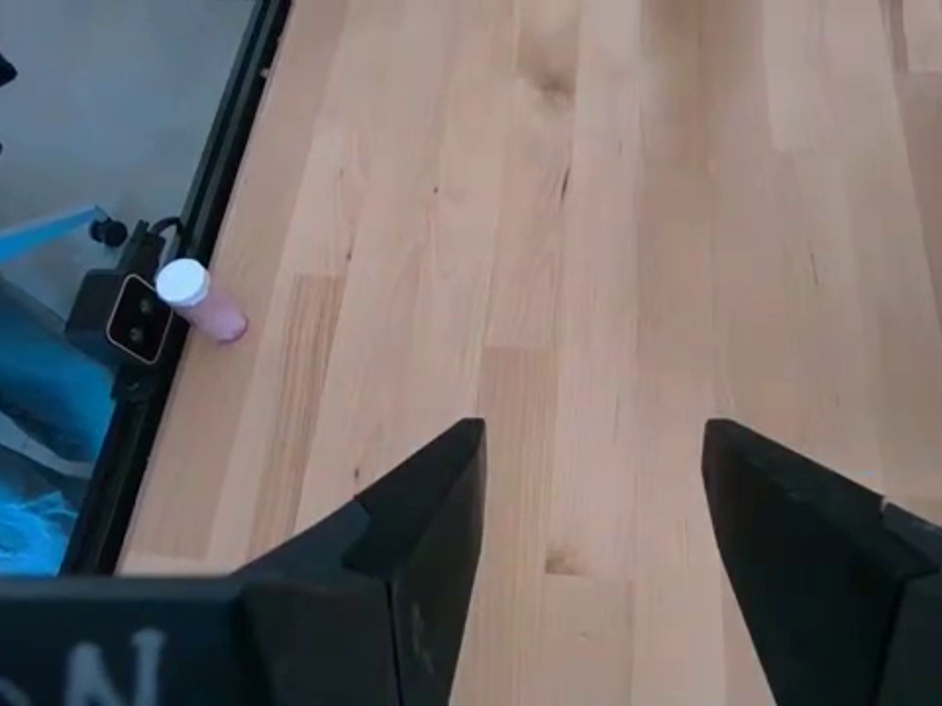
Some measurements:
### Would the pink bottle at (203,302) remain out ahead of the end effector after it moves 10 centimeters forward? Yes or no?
Yes.

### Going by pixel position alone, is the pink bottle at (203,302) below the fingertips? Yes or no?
No.

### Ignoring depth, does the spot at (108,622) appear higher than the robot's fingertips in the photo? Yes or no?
No.

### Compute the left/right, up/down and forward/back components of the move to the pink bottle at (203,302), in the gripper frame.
7.5 inches to the left, 1.8 inches down and 9.5 inches forward.

